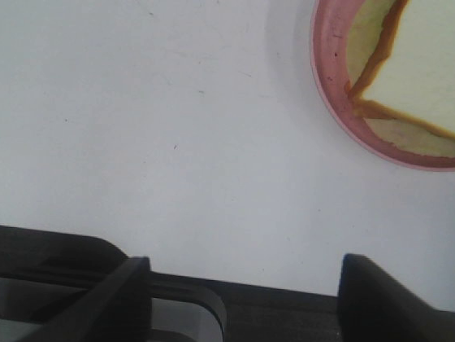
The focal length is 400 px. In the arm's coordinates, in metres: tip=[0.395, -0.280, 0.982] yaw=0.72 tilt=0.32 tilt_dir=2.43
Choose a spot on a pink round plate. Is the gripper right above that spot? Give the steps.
Pink round plate: pixel (334, 15)
Going straight down, the gripper lands at: (250, 203)
Error right in the image ≈ 0.072 m
Error up in the image ≈ 0.163 m
Image right, in the arm's axes = (cos(yaw), sin(yaw)) = (cos(0.72), sin(0.72)) = (0.752, 0.659)
Image up, in the arm's axes = (-sin(yaw), cos(yaw)) = (-0.659, 0.752)
Move = error right · image right + error up · image up = 0.072 · (0.752, 0.659) + 0.163 · (-0.659, 0.752) = (-0.053, 0.170) m
New position = tip + move = (0.395, -0.280) + (-0.053, 0.170) = (0.342, -0.110) m
Distance to move = √((-0.053)² + 0.170²) = 0.178 m
Lined up (within 0.02 m)? 0.178 ≥ 0.02, so no
